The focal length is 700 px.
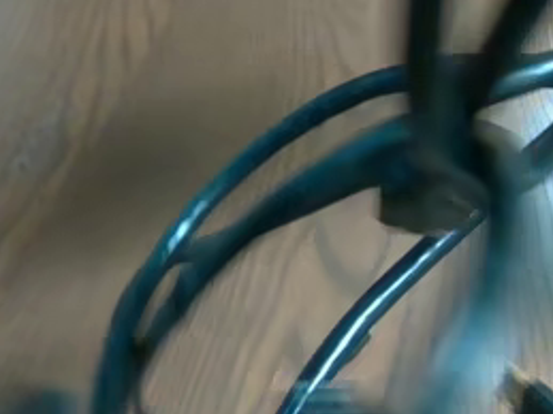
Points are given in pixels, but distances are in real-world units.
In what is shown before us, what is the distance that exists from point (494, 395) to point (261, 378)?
13.5 cm

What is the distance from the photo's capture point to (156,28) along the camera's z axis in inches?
25.22

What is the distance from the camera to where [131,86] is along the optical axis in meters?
0.580

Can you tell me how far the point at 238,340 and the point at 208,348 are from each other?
19mm

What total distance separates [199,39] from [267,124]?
0.434ft

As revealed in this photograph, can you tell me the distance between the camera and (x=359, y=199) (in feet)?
1.694

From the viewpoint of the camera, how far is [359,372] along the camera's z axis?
16.69 inches

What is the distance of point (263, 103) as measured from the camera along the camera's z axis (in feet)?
1.907

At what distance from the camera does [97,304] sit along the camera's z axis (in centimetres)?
43.2

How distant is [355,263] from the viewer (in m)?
0.478

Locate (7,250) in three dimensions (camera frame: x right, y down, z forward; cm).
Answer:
(-18.2, 3.0, 45.0)

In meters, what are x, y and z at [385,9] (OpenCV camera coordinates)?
(0.105, -0.196, 0.698)

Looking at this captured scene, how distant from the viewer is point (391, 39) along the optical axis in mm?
663

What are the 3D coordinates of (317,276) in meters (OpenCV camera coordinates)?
(0.025, 0.045, 0.467)

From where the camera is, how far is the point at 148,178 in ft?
1.674

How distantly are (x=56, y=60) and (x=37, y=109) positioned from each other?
0.225 feet
